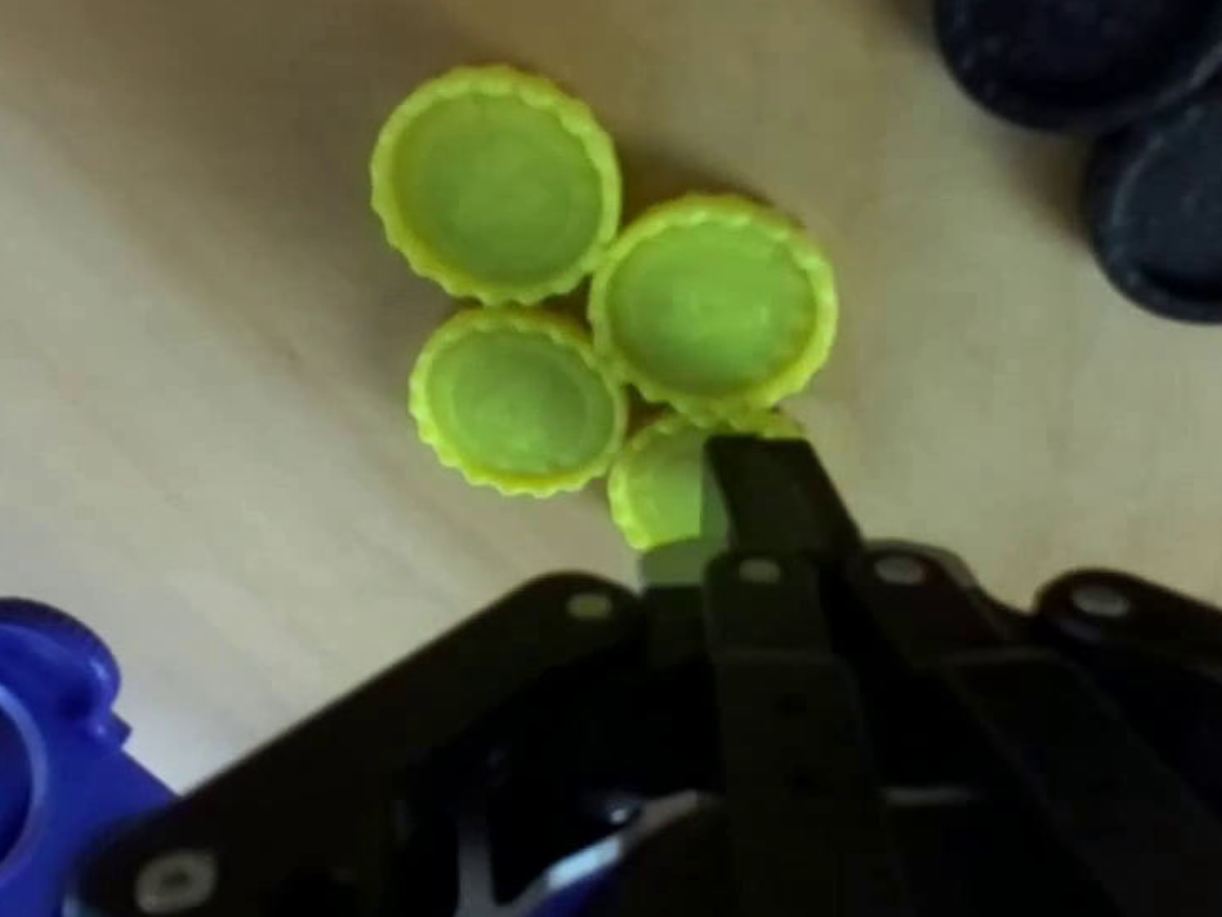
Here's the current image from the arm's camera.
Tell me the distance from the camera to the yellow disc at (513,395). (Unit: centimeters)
16.8 cm
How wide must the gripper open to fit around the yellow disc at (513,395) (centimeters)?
3.0 cm
